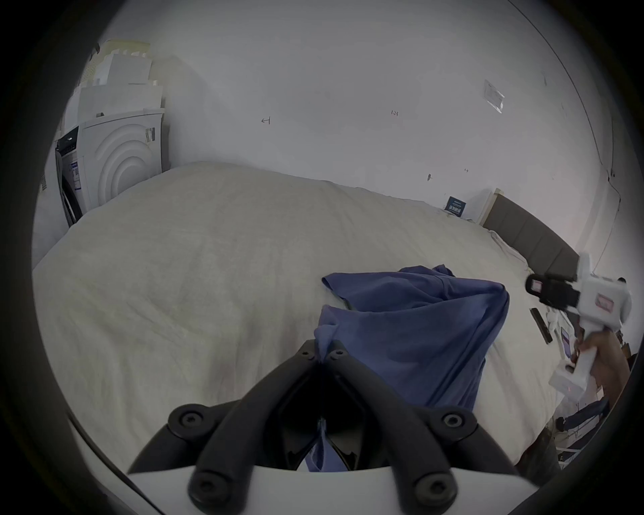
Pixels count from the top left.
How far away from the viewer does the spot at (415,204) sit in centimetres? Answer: about 97.6 cm
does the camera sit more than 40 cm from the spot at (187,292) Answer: no
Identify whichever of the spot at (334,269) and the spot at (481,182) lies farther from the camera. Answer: the spot at (481,182)
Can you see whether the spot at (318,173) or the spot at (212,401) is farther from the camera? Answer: the spot at (318,173)
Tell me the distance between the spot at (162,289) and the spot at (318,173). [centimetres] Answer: about 94.4 cm
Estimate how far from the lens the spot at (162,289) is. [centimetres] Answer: about 22.1 cm
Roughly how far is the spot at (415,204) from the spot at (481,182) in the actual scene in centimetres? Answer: about 67.0 cm
